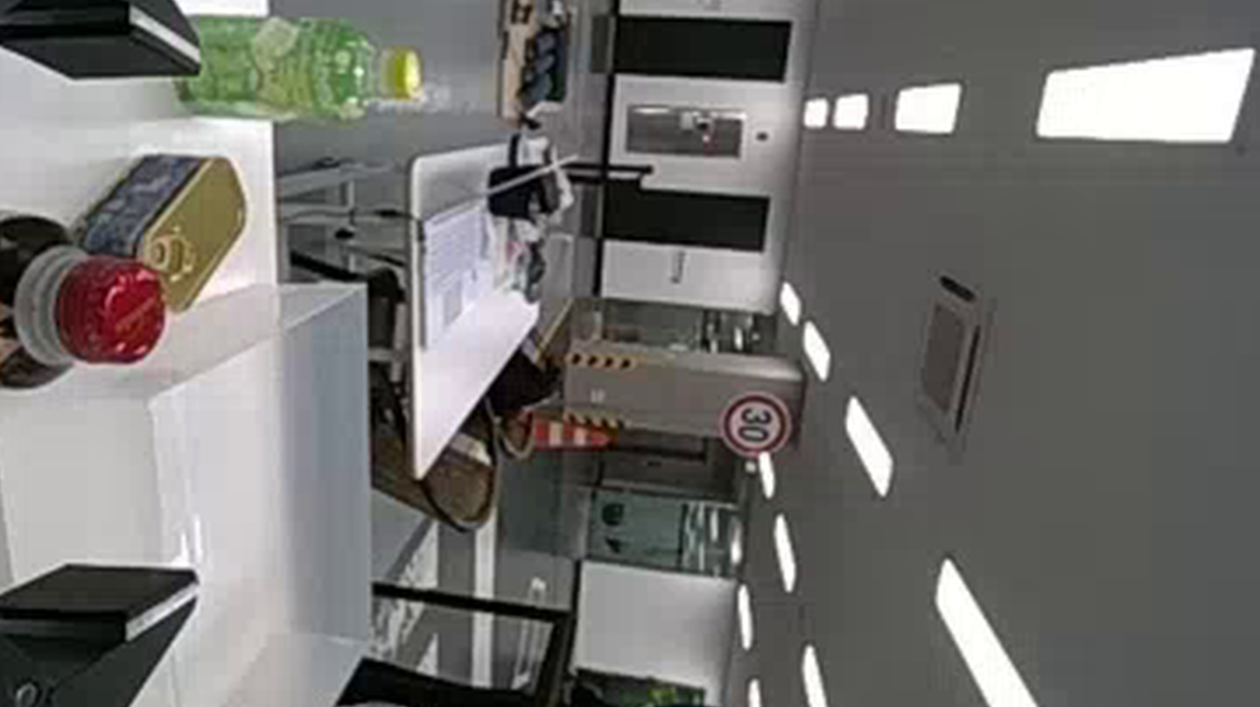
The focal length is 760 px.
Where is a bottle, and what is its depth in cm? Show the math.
Position in the image: (33, 309)
Edges: (40, 218), (40, 383)
Span in pixels = 383 - 218 = 165 px
Physical span: about 5.9 cm
Depth = focal length * physical span / span in pixels = 760 * 5.9 / 165 = 27.2 cm
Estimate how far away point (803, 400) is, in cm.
799.0
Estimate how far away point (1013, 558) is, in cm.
333.6
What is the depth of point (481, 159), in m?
1.68
